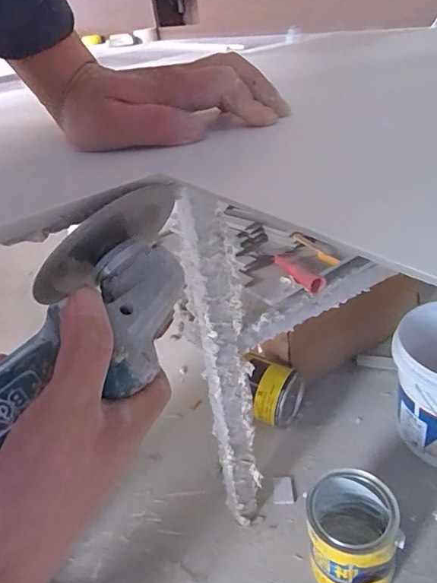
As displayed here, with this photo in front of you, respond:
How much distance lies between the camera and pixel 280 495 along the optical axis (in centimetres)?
93.0

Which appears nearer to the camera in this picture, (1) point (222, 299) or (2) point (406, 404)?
(1) point (222, 299)

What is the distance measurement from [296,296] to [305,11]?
823 millimetres

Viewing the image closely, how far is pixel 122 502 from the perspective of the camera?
3.216ft

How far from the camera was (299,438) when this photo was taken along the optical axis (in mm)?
1047

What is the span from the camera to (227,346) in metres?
0.668

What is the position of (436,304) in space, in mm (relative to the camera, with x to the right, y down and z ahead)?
(475, 28, 975)

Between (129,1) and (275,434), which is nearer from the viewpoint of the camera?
(275,434)

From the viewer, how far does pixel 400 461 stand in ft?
3.117

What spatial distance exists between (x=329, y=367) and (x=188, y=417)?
0.394 m

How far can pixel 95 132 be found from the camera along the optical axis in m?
0.309

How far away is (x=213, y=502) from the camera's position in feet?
3.079

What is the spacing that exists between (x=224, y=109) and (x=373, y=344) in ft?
3.433

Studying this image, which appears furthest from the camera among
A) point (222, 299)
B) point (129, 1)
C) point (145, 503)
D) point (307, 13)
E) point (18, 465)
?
point (129, 1)

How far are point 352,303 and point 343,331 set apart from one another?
0.085m

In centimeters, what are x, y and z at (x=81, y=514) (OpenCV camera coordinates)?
(-6.0, 9.7, 19.8)

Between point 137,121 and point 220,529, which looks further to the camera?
point 220,529

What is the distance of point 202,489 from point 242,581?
0.656 feet

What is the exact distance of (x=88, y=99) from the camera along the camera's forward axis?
12.02 inches

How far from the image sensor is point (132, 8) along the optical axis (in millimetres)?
1678

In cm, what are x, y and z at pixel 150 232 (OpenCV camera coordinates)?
(-4.4, -3.8, 29.1)

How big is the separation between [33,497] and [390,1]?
106.2cm

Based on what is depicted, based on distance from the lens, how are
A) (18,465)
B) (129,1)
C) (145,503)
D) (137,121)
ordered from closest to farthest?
(18,465) < (137,121) < (145,503) < (129,1)
